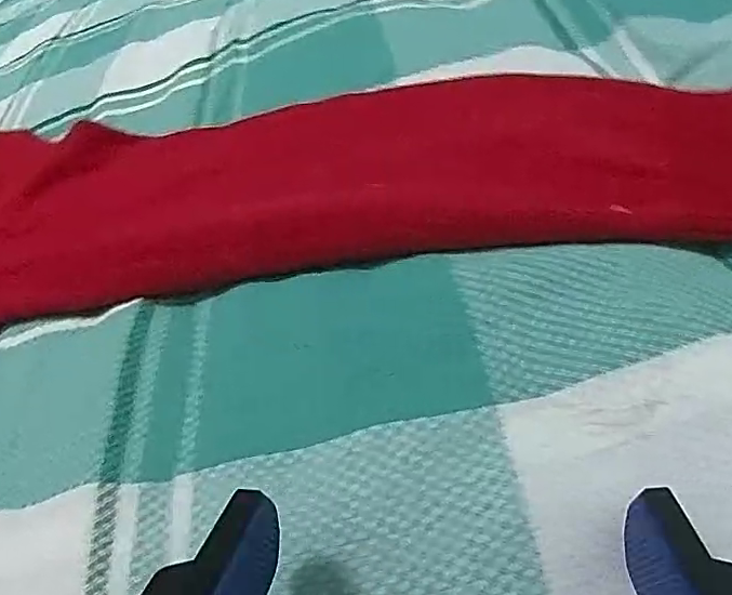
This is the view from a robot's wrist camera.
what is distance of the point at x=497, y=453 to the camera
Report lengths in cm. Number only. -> 13.4
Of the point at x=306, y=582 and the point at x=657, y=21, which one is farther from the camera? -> point at x=657, y=21
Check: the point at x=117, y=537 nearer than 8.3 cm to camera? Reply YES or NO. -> NO.
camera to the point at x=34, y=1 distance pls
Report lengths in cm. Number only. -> 64.9
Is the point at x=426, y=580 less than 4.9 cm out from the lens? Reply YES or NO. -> NO.
